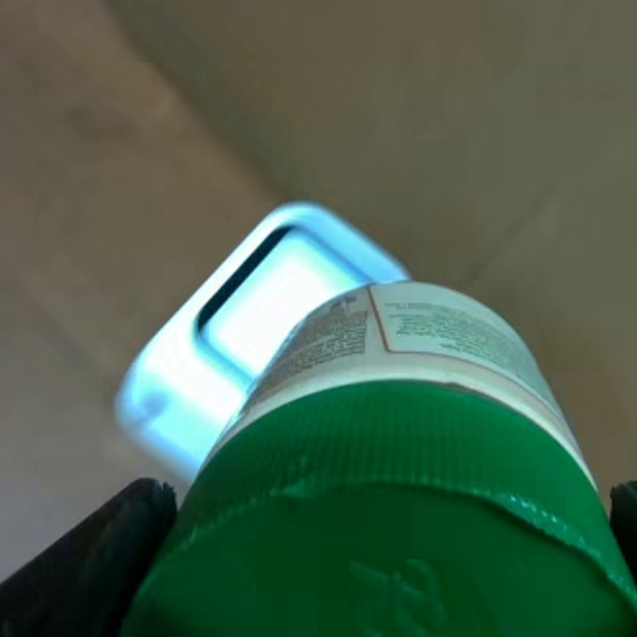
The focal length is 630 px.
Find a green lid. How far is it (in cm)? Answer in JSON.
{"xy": [393, 513], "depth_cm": 6.9}
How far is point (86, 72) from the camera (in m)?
0.429
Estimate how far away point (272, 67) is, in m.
0.408
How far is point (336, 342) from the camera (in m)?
0.103
